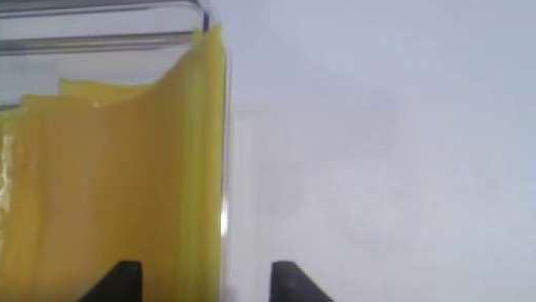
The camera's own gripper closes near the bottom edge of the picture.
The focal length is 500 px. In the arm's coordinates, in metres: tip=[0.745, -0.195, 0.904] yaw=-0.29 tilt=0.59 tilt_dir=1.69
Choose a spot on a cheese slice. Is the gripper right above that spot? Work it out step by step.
Cheese slice: at (112, 222)
Spot straight below the gripper: (205, 298)
Offset right in the picture ≈ -0.035 m
Offset up in the picture ≈ 0.022 m
Picture right, in the arm's axes = (cos(yaw), sin(yaw)) = (cos(-0.29), sin(-0.29)) = (0.958, -0.286)
Picture up, in the arm's axes = (-sin(yaw), cos(yaw)) = (0.286, 0.958)
Move = offset right · picture right + offset up · picture up = -0.035 · (0.958, -0.286) + 0.022 · (0.286, 0.958) = (-0.027, 0.031) m
Target = tip + move = (0.745, -0.195) + (-0.027, 0.031) = (0.718, -0.164) m
Length of the move = √((-0.027)² + 0.031²) = 0.041 m
Lined up (within 0.02 m)? 0.041 ≥ 0.02, so no
